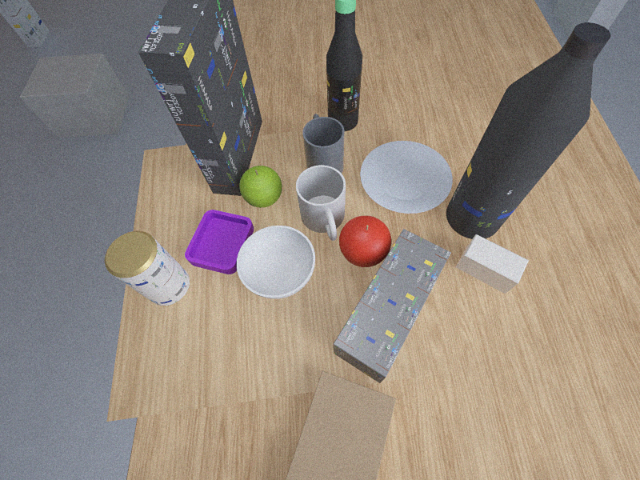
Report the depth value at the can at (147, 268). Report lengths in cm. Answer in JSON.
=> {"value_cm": 43.9}
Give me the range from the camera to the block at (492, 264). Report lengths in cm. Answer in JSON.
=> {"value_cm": 49.9}
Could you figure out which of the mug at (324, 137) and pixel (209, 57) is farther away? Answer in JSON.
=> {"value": "mug at (324, 137)"}
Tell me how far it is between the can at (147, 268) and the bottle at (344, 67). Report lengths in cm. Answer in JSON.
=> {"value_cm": 42.1}
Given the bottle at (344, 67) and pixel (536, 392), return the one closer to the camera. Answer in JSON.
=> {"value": "pixel (536, 392)"}
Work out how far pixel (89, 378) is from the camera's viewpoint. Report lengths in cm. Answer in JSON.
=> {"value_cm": 118.5}
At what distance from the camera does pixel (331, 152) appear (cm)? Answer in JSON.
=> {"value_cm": 56.8}
